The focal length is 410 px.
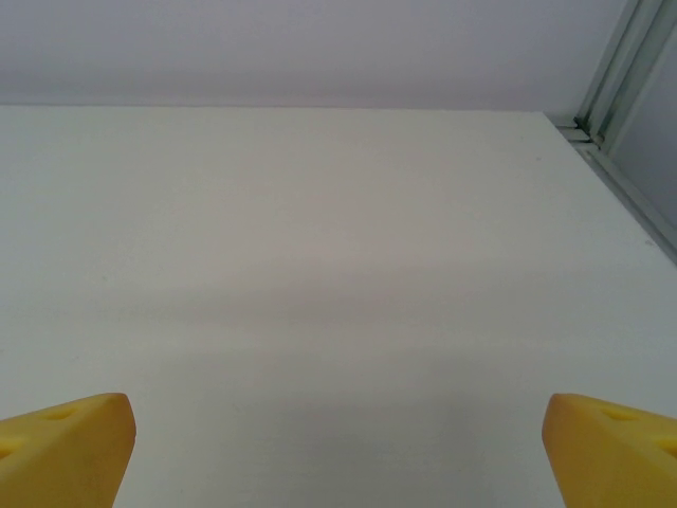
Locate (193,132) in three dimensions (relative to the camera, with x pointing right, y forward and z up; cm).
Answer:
(-13.8, 38.4, 11.3)

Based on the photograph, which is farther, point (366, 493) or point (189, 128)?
point (189, 128)

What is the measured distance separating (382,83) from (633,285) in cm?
31.2

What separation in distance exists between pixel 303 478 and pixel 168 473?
0.190 ft

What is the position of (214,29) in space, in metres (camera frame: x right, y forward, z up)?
(-0.126, 0.407, 0.223)

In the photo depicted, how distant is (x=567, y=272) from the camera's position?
269 mm

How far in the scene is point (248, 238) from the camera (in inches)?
11.03

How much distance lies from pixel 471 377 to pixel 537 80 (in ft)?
1.243

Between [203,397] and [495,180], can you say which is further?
[495,180]

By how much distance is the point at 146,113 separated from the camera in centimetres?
41.5

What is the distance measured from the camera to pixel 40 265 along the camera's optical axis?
25.7cm

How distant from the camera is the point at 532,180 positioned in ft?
1.129

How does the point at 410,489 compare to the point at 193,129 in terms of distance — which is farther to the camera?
the point at 193,129

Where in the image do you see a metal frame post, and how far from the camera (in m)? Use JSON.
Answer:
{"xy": [624, 85], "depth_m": 0.418}

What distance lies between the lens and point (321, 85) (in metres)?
0.448

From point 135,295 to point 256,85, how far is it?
293mm

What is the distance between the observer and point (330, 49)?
1.390 ft

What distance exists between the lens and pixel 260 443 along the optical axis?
0.187m
